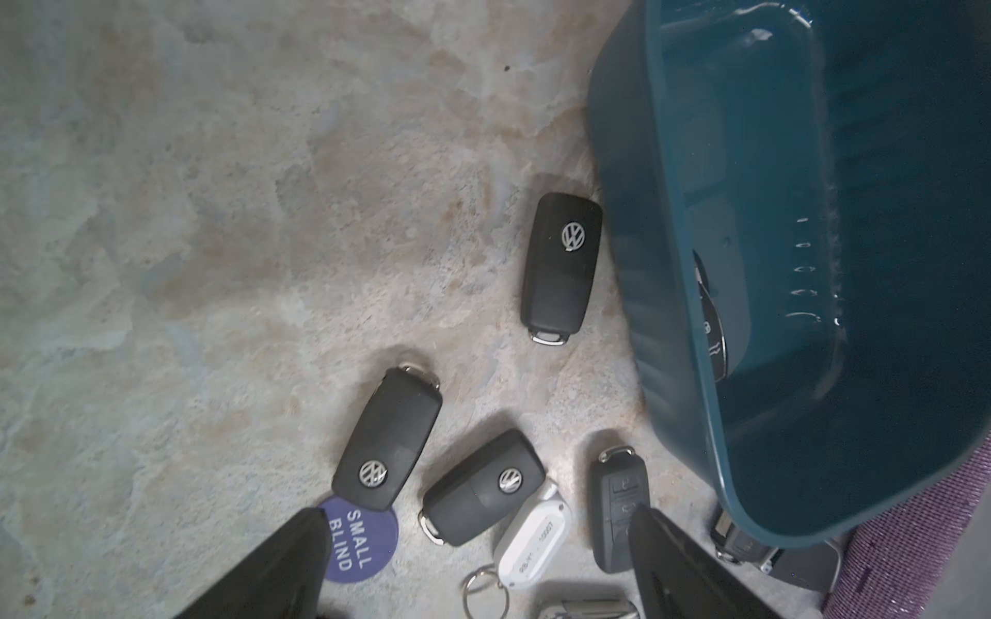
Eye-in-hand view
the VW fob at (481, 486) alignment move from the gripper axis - Left by 0.1 centimetres; down by 5.8 centimetres.
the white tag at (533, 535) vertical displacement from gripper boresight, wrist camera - Down by 9.2 centimetres.
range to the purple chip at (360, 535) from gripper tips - 11.5 centimetres.
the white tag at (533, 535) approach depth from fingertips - 5.6 centimetres.
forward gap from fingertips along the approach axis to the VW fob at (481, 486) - 5.8 centimetres.
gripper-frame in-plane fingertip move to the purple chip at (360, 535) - Left by 6.3 centimetres; down by 8.2 centimetres.
